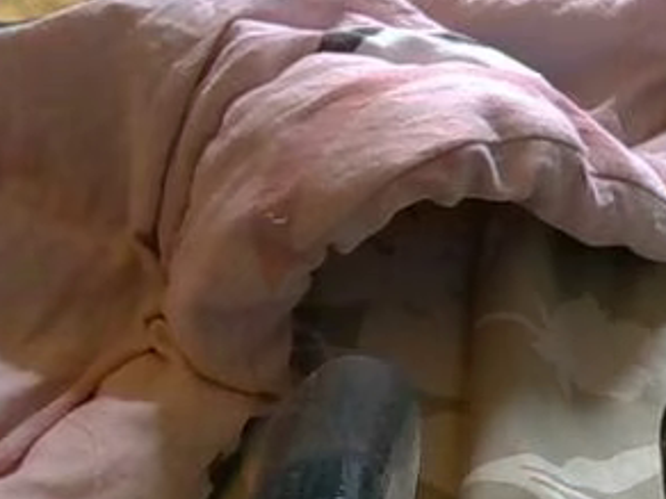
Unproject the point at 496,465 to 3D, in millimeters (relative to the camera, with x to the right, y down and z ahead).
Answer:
(47, 63, 258)

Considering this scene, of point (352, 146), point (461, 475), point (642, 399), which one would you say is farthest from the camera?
point (642, 399)

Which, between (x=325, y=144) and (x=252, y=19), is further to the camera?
(x=252, y=19)

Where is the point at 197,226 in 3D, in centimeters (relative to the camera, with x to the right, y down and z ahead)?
(-3.5, -0.5, 25.0)

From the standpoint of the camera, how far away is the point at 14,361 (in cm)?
26.9

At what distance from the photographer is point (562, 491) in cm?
25.9

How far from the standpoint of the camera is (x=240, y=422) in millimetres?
272

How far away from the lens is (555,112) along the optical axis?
0.829 feet

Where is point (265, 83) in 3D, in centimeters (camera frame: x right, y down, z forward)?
(-1.7, -4.2, 24.8)

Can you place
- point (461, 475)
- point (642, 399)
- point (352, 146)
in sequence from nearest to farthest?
1. point (352, 146)
2. point (461, 475)
3. point (642, 399)

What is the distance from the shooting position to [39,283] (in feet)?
0.900

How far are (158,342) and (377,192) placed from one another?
0.090m

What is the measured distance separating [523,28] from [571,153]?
8.9 centimetres

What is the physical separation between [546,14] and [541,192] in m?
0.102

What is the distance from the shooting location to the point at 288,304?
260 mm

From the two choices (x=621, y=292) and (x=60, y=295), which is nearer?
(x=60, y=295)

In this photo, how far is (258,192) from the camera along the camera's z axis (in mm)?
239

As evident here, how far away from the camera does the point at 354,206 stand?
0.229 m

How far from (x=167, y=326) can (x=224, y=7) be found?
9.1 centimetres

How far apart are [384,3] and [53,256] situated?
127 millimetres

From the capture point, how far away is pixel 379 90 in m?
0.237

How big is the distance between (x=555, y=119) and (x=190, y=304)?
11.1 cm
